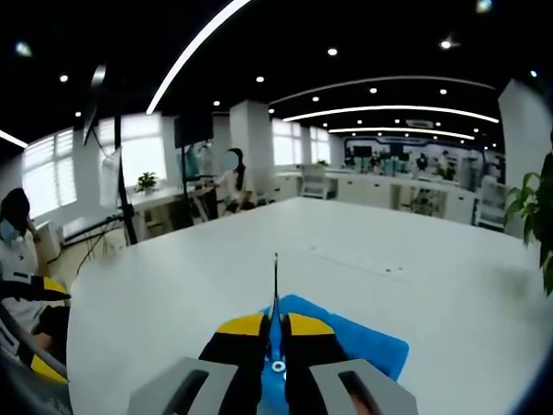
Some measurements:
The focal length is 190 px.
What's the camera's distance to pixel (233, 162)?
Answer: The depth of pixel (233, 162) is 212.8 centimetres.
Which one is more distant from the lens: pixel (352, 257) or pixel (390, 220)?
Answer: From the camera's viewpoint, the farther of pixel (352, 257) and pixel (390, 220) is pixel (390, 220).
Range to pixel (320, 155)?
Answer: The range from the camera to pixel (320, 155) is 562.0 centimetres.
Distance of pixel (348, 255) from the lens?
Answer: The camera is separated from pixel (348, 255) by 43.0 centimetres.
Please verify whether the lens is less than 30 centimetres from pixel (207, 259). Return a boolean.
Answer: False
Tell me the distance from the viewpoint to pixel (340, 309).
Answer: Seen from the camera, pixel (340, 309) lies at a depth of 26.0 centimetres.
What's the length of the vector from pixel (340, 309) to pixel (320, 155)?
Answer: As the crow flies, pixel (340, 309) to pixel (320, 155) is 576.1 centimetres.
